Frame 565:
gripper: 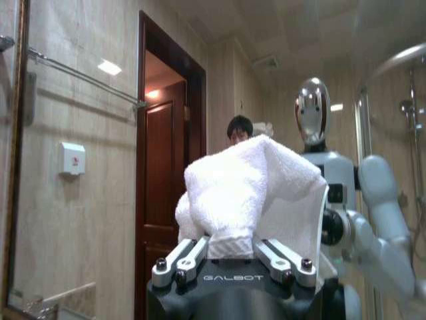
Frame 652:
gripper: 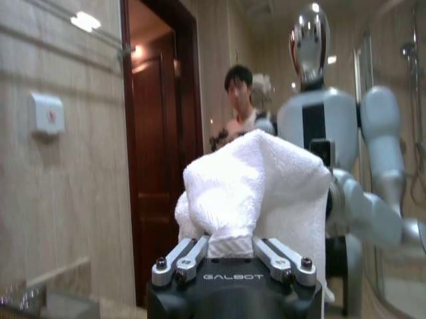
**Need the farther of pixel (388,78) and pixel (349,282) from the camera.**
Farther: pixel (388,78)

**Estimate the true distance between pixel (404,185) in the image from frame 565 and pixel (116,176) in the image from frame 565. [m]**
Around 2.574 m.

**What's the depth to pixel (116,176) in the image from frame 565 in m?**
Pixel (116,176) in the image from frame 565 sits about 1.152 m away.

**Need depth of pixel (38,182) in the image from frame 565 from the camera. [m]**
Close to 0.842 m.

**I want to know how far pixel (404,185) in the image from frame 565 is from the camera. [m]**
Estimated at 2.103 m.

